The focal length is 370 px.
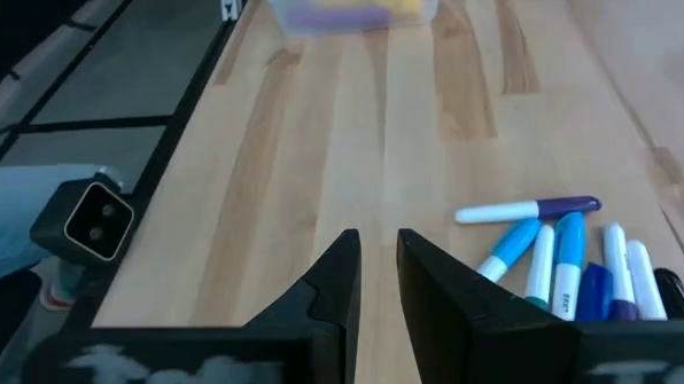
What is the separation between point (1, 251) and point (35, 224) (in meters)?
0.056

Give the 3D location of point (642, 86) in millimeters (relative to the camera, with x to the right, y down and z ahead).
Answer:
(239, -84, 290)

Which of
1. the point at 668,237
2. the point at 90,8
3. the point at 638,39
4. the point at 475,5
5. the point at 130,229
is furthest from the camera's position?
the point at 90,8

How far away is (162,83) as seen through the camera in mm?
1833

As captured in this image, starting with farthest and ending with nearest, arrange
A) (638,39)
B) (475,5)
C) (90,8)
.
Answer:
(90,8)
(475,5)
(638,39)

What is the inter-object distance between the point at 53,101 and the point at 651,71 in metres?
2.379

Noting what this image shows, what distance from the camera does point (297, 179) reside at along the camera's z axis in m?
0.291

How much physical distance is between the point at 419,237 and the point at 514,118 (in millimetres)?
236

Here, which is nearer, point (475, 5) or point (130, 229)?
point (130, 229)

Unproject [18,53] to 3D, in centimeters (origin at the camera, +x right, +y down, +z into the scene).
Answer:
(-187.9, -80.8, 218.6)

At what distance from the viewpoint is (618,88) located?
0.960 feet

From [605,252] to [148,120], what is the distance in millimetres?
1820

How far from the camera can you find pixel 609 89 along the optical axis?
29.4cm

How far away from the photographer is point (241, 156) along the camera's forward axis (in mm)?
315

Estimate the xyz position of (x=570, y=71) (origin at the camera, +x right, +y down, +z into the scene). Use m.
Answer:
(0.195, -0.103, 0.313)

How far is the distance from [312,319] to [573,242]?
20.8cm

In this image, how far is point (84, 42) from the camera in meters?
2.237

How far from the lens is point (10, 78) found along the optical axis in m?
2.117

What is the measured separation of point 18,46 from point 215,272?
2.783m

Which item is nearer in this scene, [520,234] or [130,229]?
[520,234]

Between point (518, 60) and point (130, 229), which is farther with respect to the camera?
point (518, 60)

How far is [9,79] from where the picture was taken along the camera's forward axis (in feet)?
6.923

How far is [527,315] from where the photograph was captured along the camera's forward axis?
0.200ft
